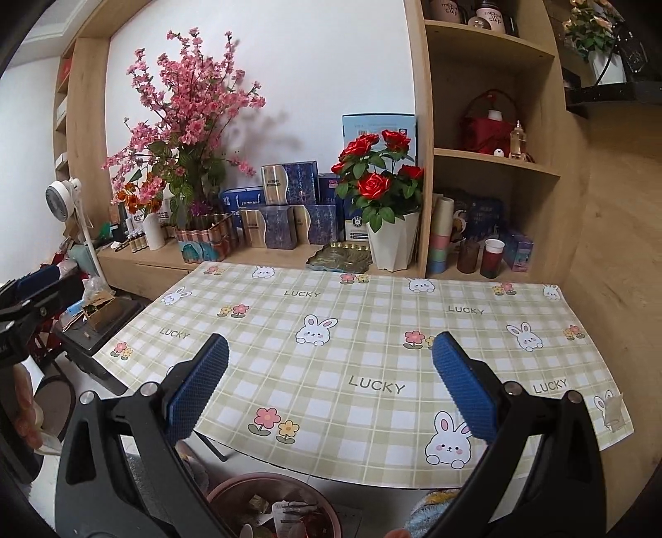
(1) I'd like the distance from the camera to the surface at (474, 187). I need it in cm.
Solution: 85.7cm.
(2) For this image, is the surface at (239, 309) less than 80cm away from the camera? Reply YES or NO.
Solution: YES.
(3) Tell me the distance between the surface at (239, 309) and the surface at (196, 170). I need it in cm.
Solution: 79.9cm.
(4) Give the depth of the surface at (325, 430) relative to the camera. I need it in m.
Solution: 0.317m.
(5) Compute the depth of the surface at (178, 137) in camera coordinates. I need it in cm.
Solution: 86.0cm.
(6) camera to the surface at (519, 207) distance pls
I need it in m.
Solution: 0.760m.
